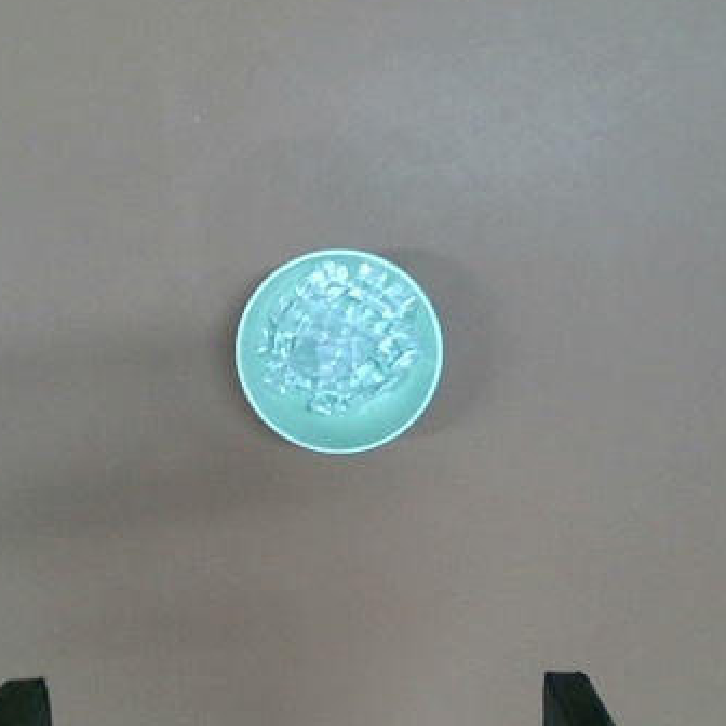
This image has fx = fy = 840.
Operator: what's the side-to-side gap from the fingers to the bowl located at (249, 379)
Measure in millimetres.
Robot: Looks like 54 mm left.
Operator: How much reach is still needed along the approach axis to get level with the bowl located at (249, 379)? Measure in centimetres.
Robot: 40 cm or so.
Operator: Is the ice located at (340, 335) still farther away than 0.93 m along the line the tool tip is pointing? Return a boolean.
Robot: false
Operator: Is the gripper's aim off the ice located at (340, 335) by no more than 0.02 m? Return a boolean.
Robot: false
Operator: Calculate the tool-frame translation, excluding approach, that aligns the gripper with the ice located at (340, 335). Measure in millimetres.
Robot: The gripper should go 6 mm right and 46 mm up.
